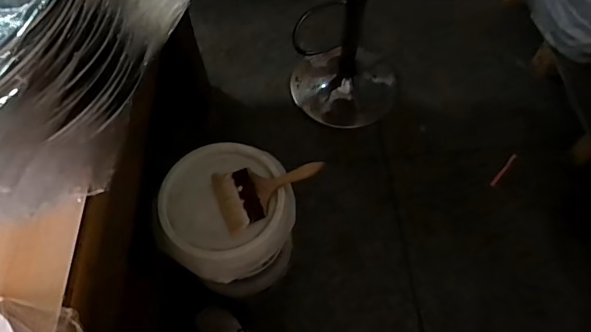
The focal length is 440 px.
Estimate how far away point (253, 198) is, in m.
0.835
